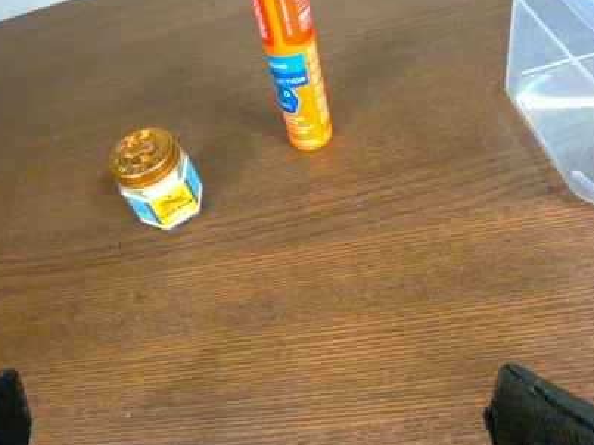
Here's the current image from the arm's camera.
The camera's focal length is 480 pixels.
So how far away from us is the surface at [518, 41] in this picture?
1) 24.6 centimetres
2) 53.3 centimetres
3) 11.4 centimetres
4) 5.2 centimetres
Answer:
1
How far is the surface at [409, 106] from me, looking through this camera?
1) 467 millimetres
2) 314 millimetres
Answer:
2
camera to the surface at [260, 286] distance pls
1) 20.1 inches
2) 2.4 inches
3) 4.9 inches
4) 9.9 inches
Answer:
4
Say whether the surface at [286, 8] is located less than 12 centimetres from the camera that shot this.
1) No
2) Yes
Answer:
1
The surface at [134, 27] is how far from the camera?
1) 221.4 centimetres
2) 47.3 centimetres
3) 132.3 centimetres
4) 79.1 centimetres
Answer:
2
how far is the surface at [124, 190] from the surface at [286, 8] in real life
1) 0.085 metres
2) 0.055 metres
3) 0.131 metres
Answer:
3
